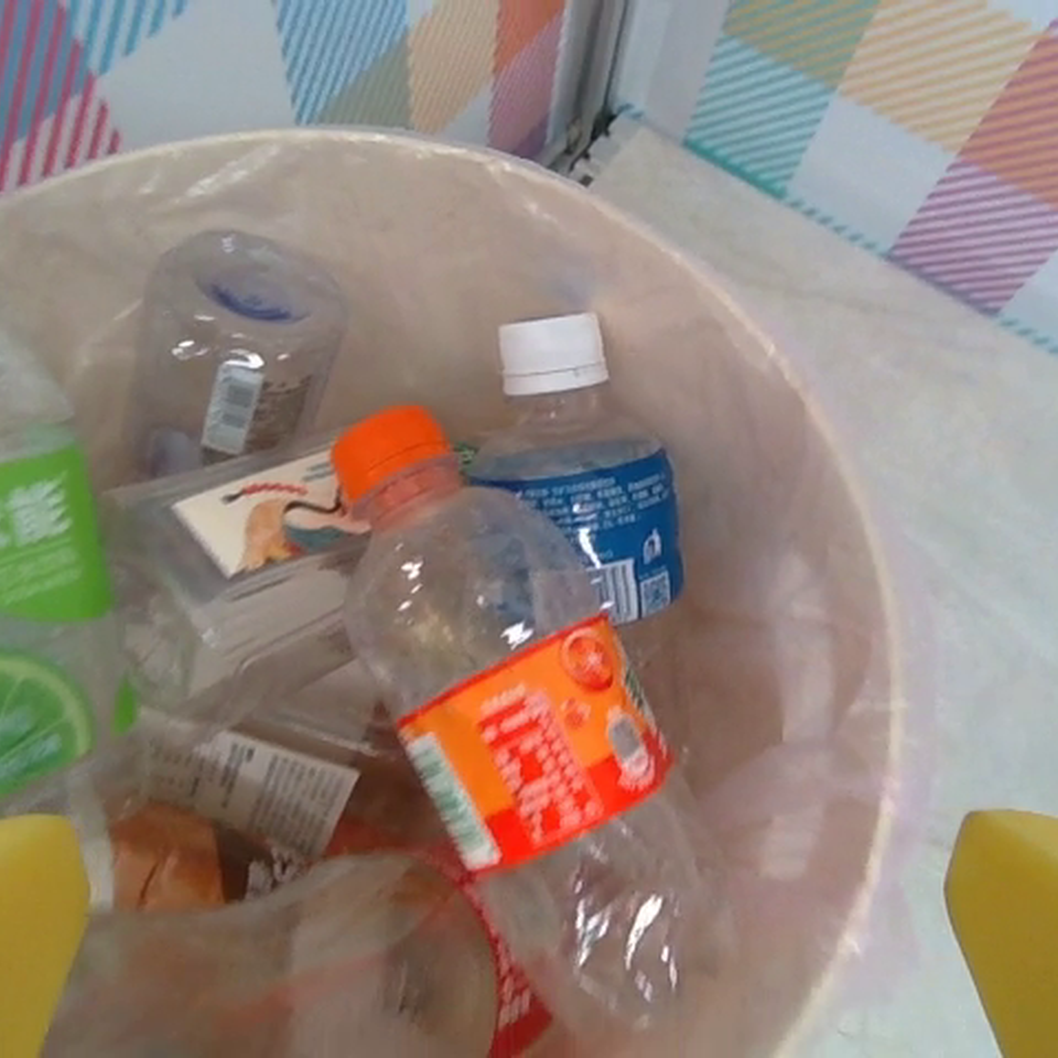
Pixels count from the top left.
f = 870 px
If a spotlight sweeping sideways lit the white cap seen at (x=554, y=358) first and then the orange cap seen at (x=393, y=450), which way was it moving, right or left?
left
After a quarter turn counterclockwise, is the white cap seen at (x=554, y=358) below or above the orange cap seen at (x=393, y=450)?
above
